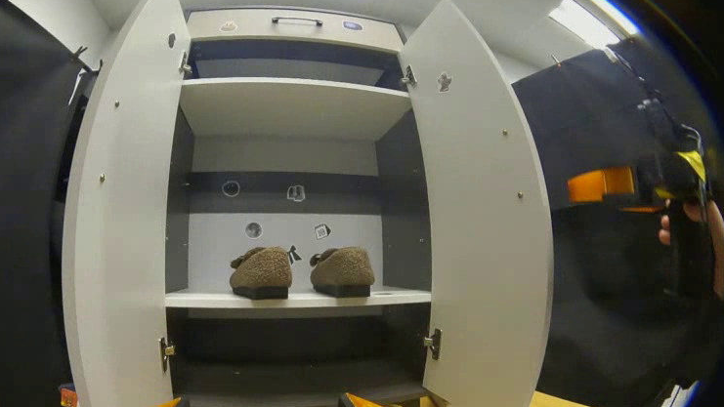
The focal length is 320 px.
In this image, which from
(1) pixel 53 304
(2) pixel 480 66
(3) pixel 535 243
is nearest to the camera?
(3) pixel 535 243

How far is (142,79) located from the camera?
288 mm

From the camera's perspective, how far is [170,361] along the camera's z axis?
354 millimetres

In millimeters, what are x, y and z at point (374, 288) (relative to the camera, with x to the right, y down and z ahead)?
(37, 236, 752)

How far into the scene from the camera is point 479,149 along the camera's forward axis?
0.421m

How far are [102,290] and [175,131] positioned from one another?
42.7 centimetres

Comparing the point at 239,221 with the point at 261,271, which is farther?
the point at 239,221

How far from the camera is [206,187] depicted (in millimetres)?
689

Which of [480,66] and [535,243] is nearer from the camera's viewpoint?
[535,243]

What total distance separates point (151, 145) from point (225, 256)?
0.405 metres

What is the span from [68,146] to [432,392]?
1189 millimetres

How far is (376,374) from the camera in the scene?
51.7 cm

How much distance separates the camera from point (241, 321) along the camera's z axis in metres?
0.588

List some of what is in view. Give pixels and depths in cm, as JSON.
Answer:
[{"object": "white shoe cabinet", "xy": [293, 109], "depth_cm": 65.5}, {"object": "dark bottom shelf", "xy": [290, 378], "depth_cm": 47.1}]

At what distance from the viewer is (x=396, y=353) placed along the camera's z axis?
596mm

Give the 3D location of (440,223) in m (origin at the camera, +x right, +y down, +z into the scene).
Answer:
(0.133, 0.034, 0.520)

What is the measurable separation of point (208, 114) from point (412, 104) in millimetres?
436

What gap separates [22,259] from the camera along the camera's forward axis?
0.411 m
